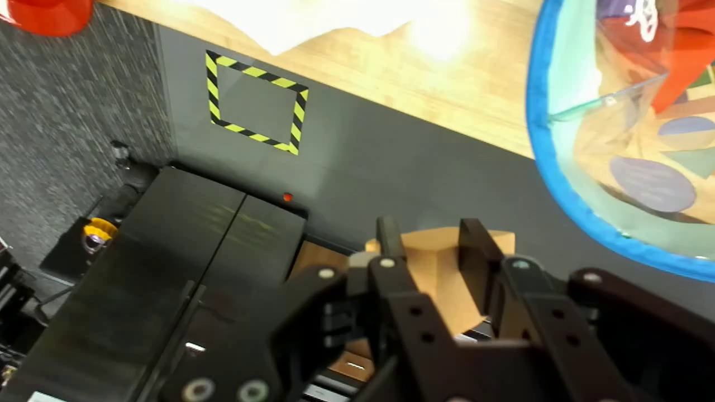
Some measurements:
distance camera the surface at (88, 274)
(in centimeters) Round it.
205 cm
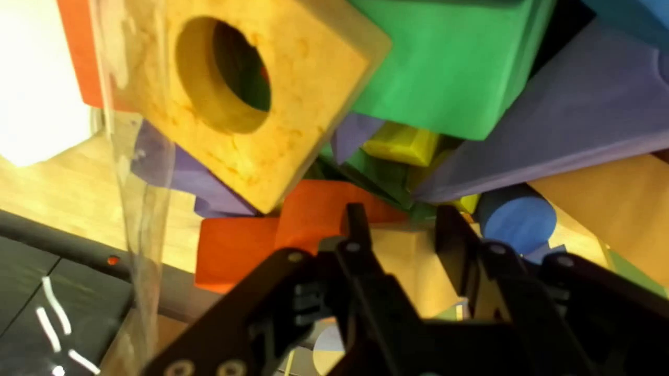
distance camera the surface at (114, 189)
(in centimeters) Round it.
35 cm
